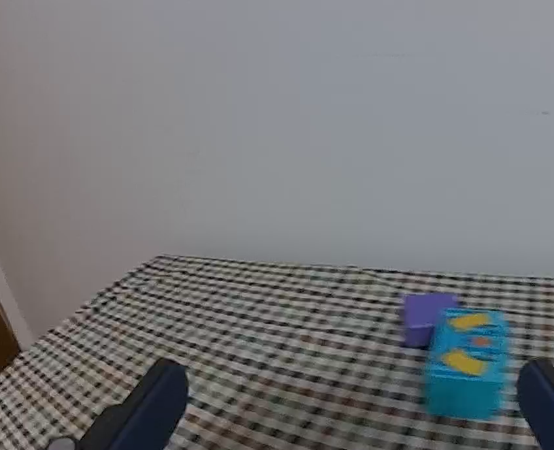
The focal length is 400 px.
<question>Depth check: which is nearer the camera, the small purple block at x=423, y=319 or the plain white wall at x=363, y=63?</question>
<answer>Checking the small purple block at x=423, y=319 against the plain white wall at x=363, y=63, the one with less depth is the small purple block.</answer>
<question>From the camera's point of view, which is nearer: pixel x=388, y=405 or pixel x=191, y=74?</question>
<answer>Between pixel x=388, y=405 and pixel x=191, y=74, the one that comes first in depth is pixel x=388, y=405.</answer>
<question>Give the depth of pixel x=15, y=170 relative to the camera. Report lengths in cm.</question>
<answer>The depth of pixel x=15, y=170 is 76.4 centimeters.</answer>
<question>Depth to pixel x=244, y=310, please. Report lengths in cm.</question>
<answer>The camera is separated from pixel x=244, y=310 by 35.1 centimeters.</answer>
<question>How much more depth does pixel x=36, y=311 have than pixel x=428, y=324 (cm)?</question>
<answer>Taking pixel x=428, y=324 as the reference, pixel x=36, y=311 is farther away by 75.6 centimeters.</answer>
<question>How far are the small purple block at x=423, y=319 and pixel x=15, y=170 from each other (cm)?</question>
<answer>The real-world distance between the small purple block at x=423, y=319 and pixel x=15, y=170 is approximately 89.0 centimeters.</answer>
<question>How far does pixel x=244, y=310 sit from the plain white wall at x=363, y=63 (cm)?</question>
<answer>A string stretched from the plain white wall at x=363, y=63 to pixel x=244, y=310 would measure 24.4 centimeters.</answer>
